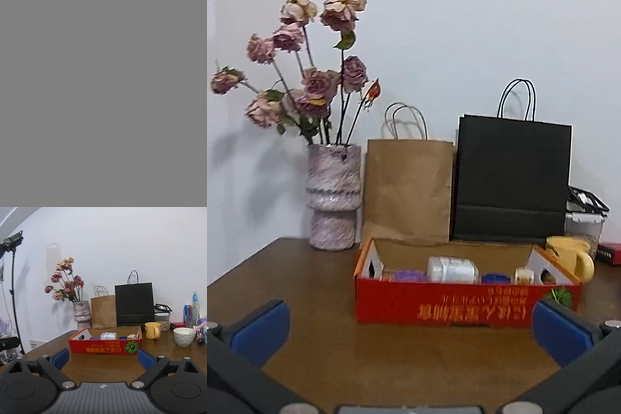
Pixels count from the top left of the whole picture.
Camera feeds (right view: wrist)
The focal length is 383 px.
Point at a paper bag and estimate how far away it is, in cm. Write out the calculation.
Location: (409, 190)
Edge pixels: (365, 171), (452, 175)
Apparent span = √((452 - 365)² + (175 - 171)²) = 87 px
Real span ≈ 20.8 cm
Distance = focal length · real span / apparent span = 383 · 20.8 / 87 = 91.6 cm
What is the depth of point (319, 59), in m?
0.905
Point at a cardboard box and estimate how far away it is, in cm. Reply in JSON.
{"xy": [468, 309], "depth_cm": 51.2}
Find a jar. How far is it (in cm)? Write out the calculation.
Location: (451, 269)
Edge pixels: (427, 269), (478, 271)
Apparent span = √((478 - 427)² + (271 - 269)²) = 51 px
Real span ≈ 9.1 cm
Distance = focal length · real span / apparent span = 383 · 9.1 / 51 = 68.3 cm
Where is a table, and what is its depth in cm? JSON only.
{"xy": [311, 327], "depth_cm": 49.1}
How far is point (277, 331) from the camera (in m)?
0.123
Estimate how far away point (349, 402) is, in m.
0.338
